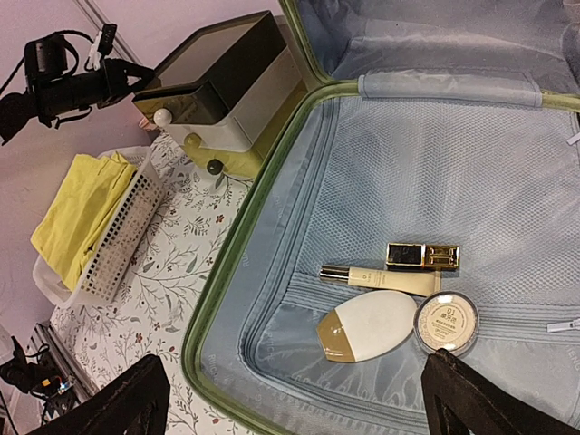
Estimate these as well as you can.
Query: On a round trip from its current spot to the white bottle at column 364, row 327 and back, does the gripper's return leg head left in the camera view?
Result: Yes
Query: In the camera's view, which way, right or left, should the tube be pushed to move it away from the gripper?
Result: Right
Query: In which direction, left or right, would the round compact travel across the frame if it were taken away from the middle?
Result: Right
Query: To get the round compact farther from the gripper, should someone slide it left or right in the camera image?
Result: Right
